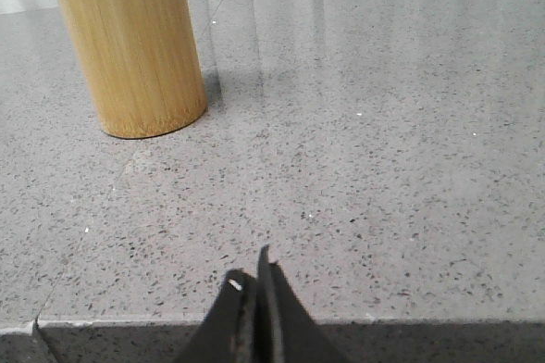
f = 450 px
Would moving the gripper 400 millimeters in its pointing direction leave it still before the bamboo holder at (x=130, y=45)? No.
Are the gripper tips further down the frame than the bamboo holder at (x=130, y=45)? Yes.
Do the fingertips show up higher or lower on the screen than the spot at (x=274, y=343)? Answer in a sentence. The fingertips are higher in the image.
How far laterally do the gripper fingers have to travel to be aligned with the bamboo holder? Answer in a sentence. Lining my fingers up with the bamboo holder takes a sideways move of 75 millimeters left.
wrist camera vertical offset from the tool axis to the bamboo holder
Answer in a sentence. Seen from the wrist camera, the bamboo holder sits off the gripper axis vertically, at 48 millimeters up.
